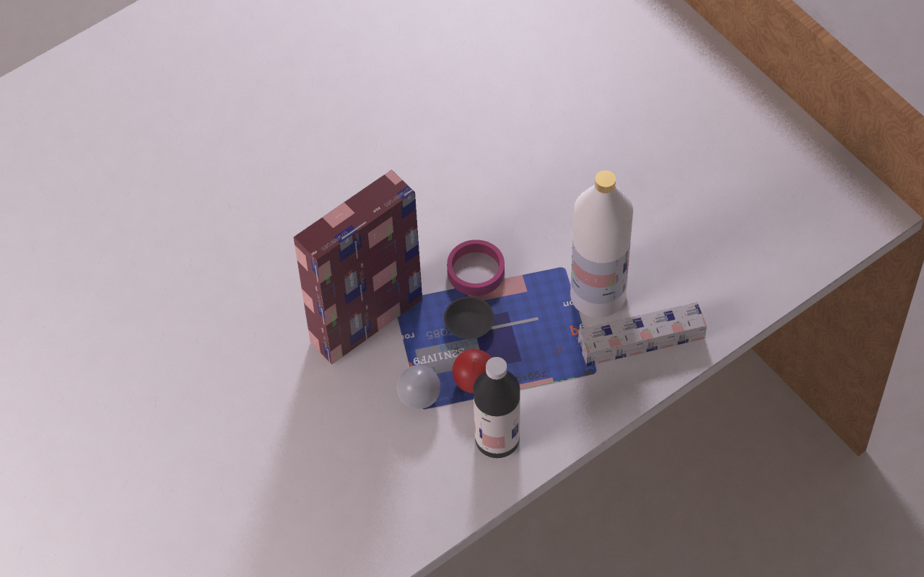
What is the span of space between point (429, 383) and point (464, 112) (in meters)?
0.570

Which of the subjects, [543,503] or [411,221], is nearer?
[411,221]

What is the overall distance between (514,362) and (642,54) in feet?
2.145

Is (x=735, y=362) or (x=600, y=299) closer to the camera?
(x=600, y=299)

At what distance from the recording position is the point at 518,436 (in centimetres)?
306.5

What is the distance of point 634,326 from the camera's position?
10.336ft

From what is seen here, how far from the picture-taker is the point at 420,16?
139.77 inches

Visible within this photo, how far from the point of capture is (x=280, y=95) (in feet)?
11.358

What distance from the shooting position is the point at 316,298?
3.029m

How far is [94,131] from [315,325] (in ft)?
1.962

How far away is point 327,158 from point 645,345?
63.8 centimetres

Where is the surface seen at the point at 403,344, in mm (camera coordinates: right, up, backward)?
(-92, -87, -3187)

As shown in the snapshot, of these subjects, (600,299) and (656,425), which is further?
(656,425)

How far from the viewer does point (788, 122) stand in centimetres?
340.8

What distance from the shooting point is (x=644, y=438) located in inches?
157.01

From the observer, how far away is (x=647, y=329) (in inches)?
123.90

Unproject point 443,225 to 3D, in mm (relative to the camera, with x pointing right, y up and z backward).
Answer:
(-30, 103, -3309)
